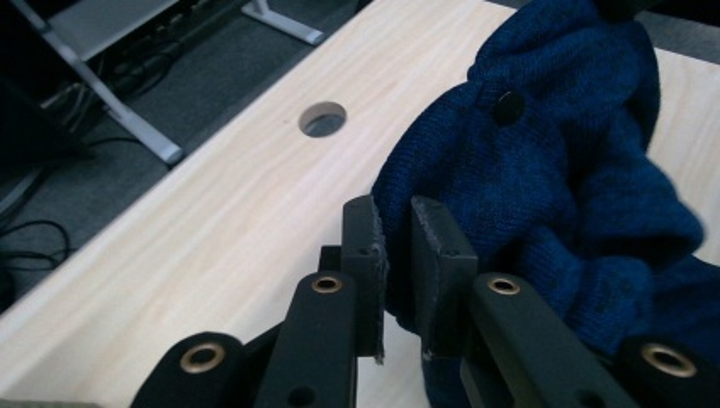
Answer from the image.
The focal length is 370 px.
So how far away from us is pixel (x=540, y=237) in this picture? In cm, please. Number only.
9.8
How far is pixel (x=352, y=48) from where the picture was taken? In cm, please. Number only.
42.9
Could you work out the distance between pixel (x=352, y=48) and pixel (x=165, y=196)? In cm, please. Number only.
26.0
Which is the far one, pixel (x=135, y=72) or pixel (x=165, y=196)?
pixel (x=135, y=72)
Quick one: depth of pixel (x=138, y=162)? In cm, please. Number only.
137.0
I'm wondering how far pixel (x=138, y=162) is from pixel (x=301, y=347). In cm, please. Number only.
155.9
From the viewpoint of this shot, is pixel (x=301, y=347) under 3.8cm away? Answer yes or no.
No.
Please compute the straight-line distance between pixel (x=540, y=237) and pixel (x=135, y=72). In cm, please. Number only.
200.3
